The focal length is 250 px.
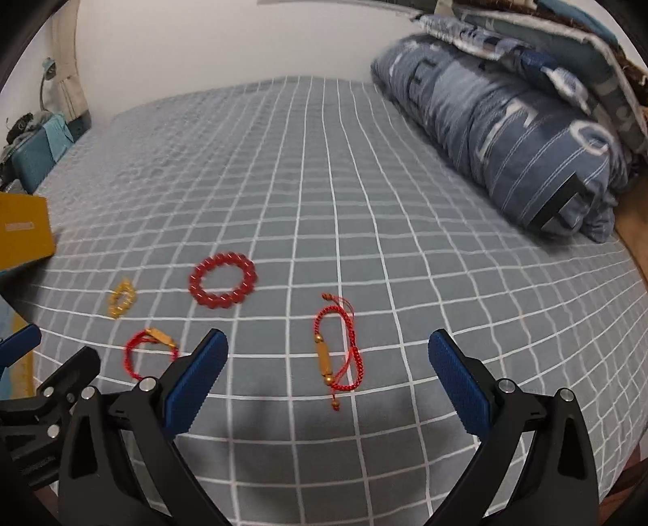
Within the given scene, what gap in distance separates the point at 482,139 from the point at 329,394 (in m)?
0.443

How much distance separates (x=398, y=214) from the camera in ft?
1.107

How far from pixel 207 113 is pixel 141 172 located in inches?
14.09

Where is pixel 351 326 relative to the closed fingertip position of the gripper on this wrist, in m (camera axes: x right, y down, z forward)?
(0.017, 0.019, 0.083)

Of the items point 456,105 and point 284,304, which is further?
point 456,105

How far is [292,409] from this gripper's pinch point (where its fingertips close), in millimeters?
90

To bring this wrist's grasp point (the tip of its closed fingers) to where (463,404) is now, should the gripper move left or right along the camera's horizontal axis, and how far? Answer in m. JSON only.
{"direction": "right", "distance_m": 0.048}

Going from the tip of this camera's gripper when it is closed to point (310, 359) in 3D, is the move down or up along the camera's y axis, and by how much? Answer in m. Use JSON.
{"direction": "down", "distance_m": 0.043}

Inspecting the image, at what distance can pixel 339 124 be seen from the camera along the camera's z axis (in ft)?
1.932

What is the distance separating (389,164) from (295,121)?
31.2cm

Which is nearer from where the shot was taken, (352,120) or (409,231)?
(409,231)

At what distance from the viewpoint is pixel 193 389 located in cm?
7.2

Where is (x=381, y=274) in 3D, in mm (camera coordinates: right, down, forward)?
(53, 12, 257)

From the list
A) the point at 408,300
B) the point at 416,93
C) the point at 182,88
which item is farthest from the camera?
the point at 182,88

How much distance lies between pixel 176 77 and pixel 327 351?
1.160 m

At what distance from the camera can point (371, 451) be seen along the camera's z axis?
0.479 ft

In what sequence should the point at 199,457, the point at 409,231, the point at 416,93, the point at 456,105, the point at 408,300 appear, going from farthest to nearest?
1. the point at 416,93
2. the point at 456,105
3. the point at 409,231
4. the point at 408,300
5. the point at 199,457

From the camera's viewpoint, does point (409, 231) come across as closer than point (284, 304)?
No

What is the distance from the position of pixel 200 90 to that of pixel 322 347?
1.095m

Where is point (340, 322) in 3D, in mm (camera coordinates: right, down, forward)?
(9, 53, 218)

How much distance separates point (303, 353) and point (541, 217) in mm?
383

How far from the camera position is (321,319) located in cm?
21.9

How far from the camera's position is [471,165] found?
1.366 feet

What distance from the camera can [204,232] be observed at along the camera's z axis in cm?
29.7

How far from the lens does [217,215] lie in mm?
323

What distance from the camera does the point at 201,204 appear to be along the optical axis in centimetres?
34.1

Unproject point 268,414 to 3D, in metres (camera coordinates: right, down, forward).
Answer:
(-0.048, 0.116, 0.162)
